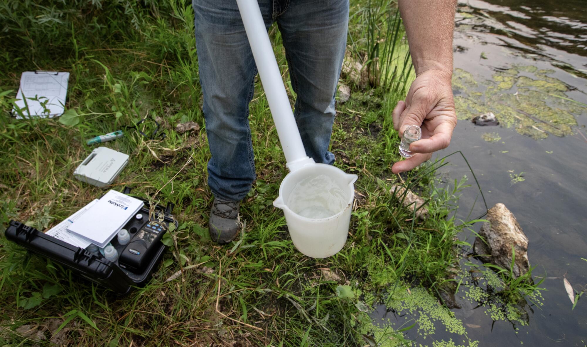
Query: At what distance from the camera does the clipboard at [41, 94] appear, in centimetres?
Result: Maybe 146.0 cm.
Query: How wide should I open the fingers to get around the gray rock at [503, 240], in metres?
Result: Best guess: 0.143 m.
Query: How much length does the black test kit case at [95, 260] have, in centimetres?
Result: About 34.5 cm.
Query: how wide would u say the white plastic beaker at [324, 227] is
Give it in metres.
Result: Something like 0.150 m.
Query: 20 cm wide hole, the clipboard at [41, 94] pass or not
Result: no
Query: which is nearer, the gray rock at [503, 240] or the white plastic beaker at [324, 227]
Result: The white plastic beaker is closest.
